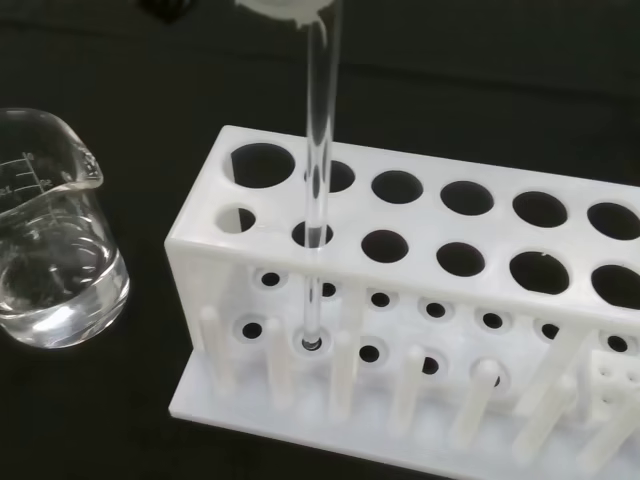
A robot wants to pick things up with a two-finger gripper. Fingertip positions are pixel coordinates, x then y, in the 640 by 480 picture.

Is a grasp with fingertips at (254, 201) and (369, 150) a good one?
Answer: Yes

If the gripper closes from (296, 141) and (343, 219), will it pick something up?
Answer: No

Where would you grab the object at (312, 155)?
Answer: [[278, 184], [358, 186]]

